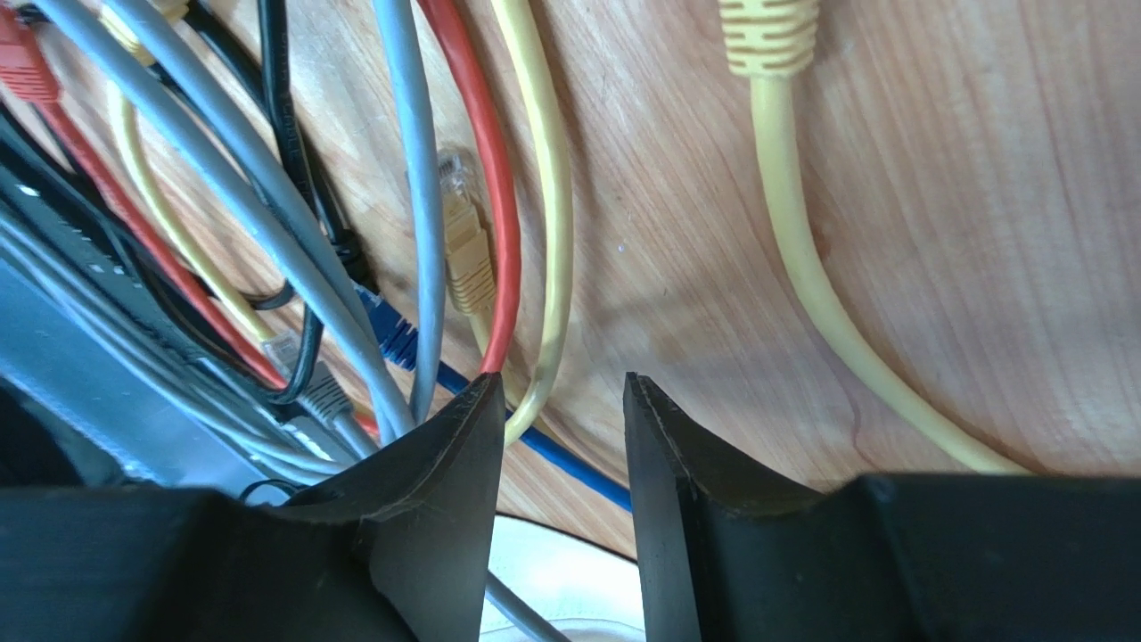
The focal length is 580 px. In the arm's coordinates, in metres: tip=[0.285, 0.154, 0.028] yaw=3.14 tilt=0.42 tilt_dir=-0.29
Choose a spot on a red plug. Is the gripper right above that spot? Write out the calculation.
Red plug: pixel (37, 86)
Where the gripper would land: (583, 345)
Gap right in the picture ≈ -0.183 m
Gap up in the picture ≈ 0.048 m
Picture right, in the arm's axes = (cos(yaw), sin(yaw)) = (cos(3.14), sin(3.14)) = (-1.000, 0.002)
Picture up, in the arm's axes = (-sin(yaw), cos(yaw)) = (-0.002, -1.000)
Move = gap right × picture right + gap up × picture up = -0.183 × (-1.000, 0.002) + 0.048 × (-0.002, -1.000) = (0.183, -0.048) m
Goal = tip + move = (0.285, 0.154) + (0.183, -0.048) = (0.468, 0.106) m
Length of the move = √(0.183² + (-0.048)²) = 0.189 m
Lined up (within 0.02 m)? 0.189 ≥ 0.02, so no
